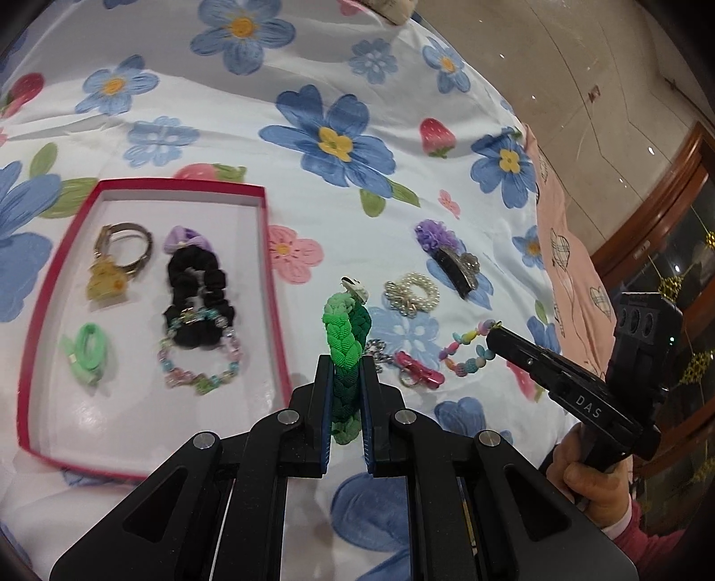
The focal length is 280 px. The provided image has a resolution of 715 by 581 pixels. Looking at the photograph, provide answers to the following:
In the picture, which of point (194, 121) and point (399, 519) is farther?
point (194, 121)

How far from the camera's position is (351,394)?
113 mm

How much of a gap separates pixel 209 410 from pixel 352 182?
1.313 ft

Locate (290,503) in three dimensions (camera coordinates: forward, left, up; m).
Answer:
(0.129, 0.033, -0.125)

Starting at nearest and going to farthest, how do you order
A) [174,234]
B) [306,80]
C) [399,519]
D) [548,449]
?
[399,519] → [174,234] → [548,449] → [306,80]

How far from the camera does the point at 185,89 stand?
0.978 ft

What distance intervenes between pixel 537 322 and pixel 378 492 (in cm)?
59.7

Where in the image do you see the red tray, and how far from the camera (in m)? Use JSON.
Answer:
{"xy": [264, 250], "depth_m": 0.258}

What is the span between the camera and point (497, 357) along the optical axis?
13.99 inches

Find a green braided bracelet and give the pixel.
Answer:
(342, 339)

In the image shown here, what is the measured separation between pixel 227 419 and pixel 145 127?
39.6cm

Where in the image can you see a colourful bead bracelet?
(464,352)

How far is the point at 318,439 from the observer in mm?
72

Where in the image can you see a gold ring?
(119,264)

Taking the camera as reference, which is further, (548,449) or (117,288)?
(548,449)

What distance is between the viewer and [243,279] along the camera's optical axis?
0.811 ft

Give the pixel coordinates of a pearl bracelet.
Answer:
(411, 293)

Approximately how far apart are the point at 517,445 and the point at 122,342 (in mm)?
448

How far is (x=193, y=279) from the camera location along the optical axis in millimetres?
201

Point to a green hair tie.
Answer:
[87,352]

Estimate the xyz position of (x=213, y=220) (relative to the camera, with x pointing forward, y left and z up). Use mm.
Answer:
(272, 144, 82)

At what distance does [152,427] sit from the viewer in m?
0.14

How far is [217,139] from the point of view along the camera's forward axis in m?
0.32
